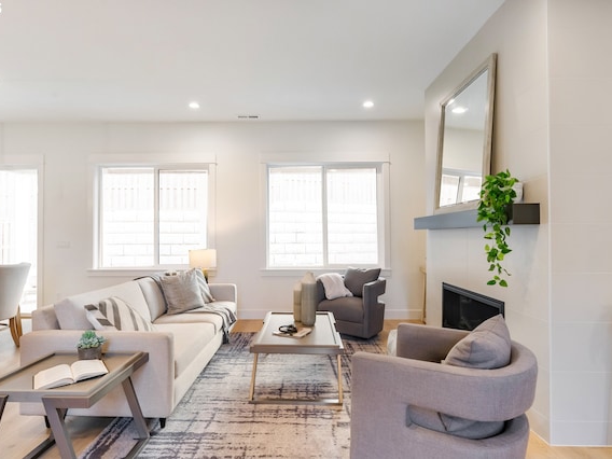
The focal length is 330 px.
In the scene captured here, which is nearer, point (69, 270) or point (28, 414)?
point (28, 414)

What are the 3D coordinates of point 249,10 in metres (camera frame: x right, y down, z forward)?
(-0.41, -1.60, 2.41)

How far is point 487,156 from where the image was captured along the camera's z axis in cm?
245

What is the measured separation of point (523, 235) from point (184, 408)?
8.20ft

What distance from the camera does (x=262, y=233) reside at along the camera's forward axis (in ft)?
15.5

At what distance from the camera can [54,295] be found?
4.70 meters

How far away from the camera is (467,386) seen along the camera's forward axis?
3.91ft

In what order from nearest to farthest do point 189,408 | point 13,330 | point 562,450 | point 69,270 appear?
1. point 562,450
2. point 189,408
3. point 13,330
4. point 69,270

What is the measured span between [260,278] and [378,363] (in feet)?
11.5

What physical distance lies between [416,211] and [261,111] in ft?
8.37

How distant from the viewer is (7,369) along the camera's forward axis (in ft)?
9.76

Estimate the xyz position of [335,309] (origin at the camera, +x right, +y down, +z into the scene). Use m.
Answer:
(0.33, 0.91, 3.78)

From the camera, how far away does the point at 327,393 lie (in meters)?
2.49

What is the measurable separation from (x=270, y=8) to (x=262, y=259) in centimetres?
311

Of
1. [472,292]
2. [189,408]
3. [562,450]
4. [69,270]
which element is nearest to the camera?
[562,450]

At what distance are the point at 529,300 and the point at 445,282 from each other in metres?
1.14

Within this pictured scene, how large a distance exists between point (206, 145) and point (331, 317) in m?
3.12

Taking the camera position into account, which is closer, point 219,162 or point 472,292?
point 472,292

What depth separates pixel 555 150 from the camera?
1946mm

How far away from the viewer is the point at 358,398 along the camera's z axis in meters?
1.37

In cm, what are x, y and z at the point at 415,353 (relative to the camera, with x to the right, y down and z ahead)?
(59, 67, 181)

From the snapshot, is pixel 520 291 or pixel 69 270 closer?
pixel 520 291

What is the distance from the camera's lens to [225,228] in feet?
15.5
